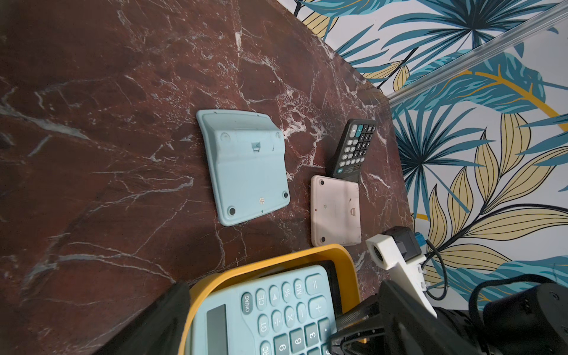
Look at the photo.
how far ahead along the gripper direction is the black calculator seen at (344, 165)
approximately 31.1 cm
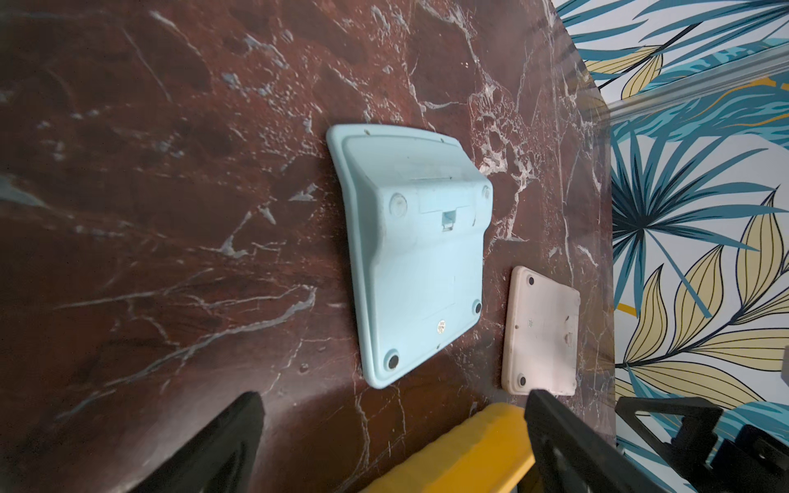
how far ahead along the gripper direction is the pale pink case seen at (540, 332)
approximately 15.9 cm
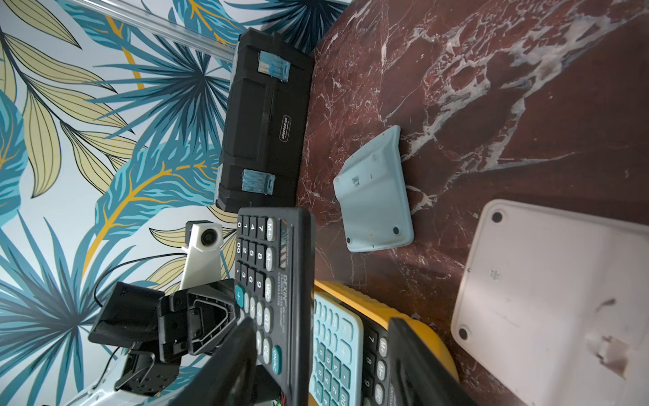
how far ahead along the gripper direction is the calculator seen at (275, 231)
approximately 8.2 cm
